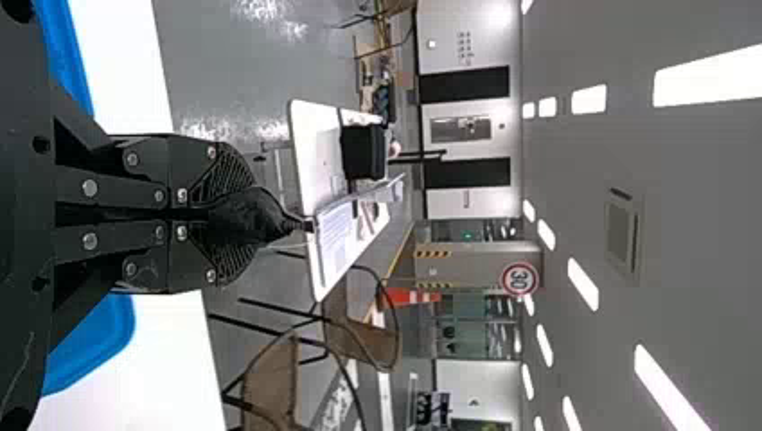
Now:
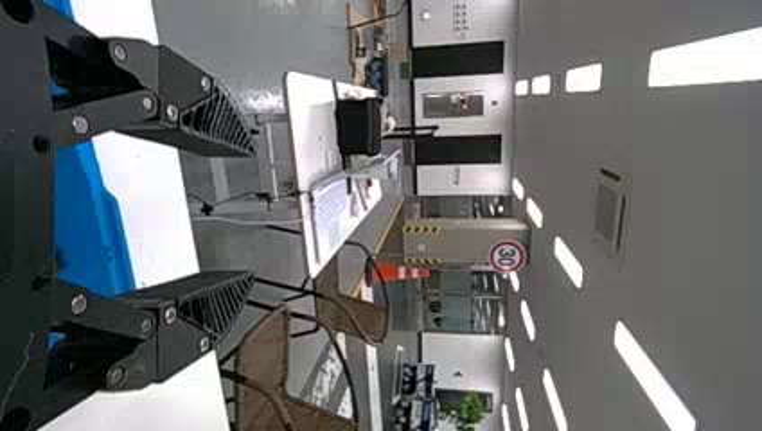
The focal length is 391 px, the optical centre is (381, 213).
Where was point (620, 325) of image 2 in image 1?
[641, 349]
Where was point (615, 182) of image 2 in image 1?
[626, 201]
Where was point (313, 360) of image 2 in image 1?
[323, 388]
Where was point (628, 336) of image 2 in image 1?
[649, 361]
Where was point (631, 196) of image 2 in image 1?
[644, 216]
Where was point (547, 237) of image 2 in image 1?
[560, 259]
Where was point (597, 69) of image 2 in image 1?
[602, 90]
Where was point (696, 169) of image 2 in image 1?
[707, 187]
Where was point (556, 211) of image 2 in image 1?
[569, 232]
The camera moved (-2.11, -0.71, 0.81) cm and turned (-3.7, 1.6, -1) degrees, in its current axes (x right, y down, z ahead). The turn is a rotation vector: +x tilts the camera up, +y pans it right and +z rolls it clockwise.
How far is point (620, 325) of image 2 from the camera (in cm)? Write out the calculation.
In image 1: (641, 349)
Lens distortion: small
Corrected for the turn = (641, 349) rotated by (3.7, -1.6, 1) degrees = (618, 323)
Parallax in x = 618 − 620 = -2 px, too small to triangulate
Estimated depth ≈ 358.0 cm
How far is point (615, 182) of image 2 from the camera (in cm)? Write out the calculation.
In image 1: (626, 201)
Lens distortion: small
Corrected for the turn = (626, 201) rotated by (3.7, -1.6, 1) degrees = (612, 180)
Parallax in x = 612 − 615 = -3 px, too small to triangulate
Estimated depth ≈ 365.5 cm
